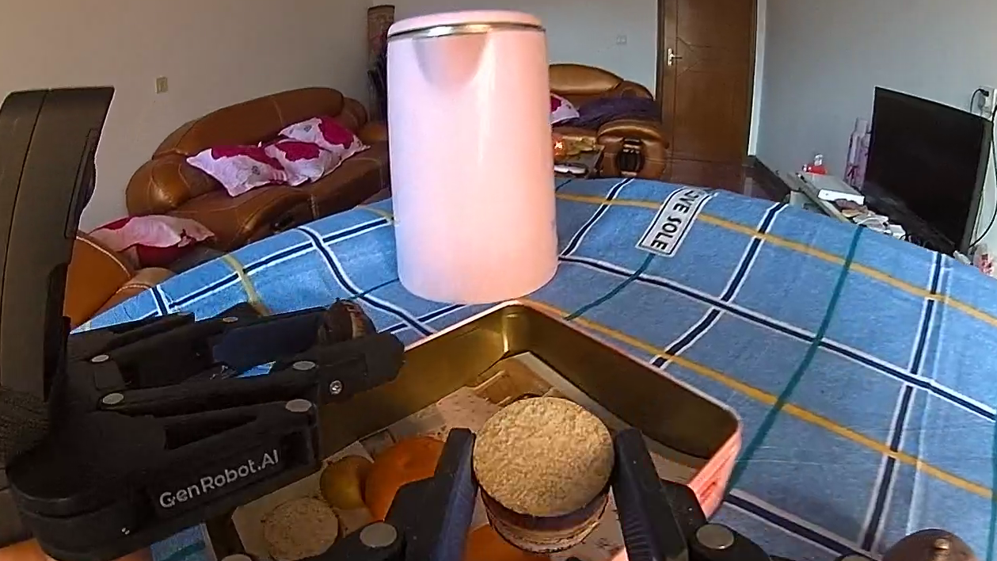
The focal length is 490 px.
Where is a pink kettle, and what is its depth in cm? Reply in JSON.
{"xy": [466, 76], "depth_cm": 29.2}
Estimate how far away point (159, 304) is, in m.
0.32
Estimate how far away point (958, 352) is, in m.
0.26
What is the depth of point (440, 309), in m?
0.36
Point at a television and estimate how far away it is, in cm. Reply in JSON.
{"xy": [929, 151], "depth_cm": 122.4}
